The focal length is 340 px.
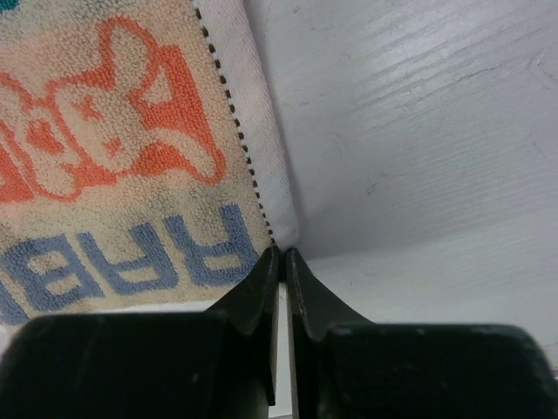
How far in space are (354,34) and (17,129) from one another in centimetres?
12.1

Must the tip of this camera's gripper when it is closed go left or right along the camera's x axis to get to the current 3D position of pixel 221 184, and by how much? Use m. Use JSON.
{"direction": "left", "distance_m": 0.022}

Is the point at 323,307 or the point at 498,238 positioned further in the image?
the point at 498,238

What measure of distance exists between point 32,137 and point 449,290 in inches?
6.99

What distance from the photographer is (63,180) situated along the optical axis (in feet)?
0.44

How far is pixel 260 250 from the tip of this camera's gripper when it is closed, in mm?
11

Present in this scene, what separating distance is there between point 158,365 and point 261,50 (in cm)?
9.4

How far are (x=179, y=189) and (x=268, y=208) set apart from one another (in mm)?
35

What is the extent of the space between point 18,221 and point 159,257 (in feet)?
0.21

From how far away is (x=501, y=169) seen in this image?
117 millimetres

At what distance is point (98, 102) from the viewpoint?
114 millimetres

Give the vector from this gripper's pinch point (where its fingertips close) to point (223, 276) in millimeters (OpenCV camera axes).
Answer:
(-27, 10, 4)

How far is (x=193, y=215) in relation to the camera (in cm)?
13.6

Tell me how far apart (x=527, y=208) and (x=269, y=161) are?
0.10 m

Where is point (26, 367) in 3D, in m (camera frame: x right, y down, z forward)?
(-0.024, 0.014, 0.031)

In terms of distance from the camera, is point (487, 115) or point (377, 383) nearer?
point (377, 383)

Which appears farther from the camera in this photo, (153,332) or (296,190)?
(296,190)

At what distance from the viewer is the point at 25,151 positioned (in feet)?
0.42

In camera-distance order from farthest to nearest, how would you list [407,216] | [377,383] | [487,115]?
[407,216] → [487,115] → [377,383]

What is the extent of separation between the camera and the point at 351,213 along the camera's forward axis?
0.432 feet

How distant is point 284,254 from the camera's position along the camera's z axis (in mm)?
143

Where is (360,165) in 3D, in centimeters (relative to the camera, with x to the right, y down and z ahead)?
(2.6, -1.7, 12.0)

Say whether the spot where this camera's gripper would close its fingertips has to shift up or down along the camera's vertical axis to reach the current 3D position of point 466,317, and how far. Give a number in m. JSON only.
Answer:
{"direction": "down", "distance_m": 0.030}

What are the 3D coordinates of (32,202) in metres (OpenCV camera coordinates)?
(-0.105, -0.005, 0.140)

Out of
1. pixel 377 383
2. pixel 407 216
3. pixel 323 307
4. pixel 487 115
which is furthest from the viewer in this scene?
pixel 407 216

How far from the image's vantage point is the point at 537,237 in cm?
13.1

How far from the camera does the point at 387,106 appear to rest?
0.354 feet
